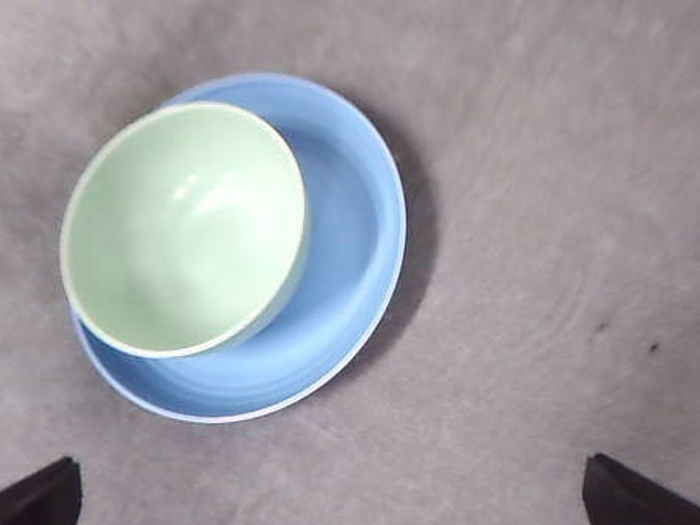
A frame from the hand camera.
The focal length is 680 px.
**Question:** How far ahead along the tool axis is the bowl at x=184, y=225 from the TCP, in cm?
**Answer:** 29.6 cm

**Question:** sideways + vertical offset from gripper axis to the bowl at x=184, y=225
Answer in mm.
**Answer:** Left by 88 mm; down by 27 mm

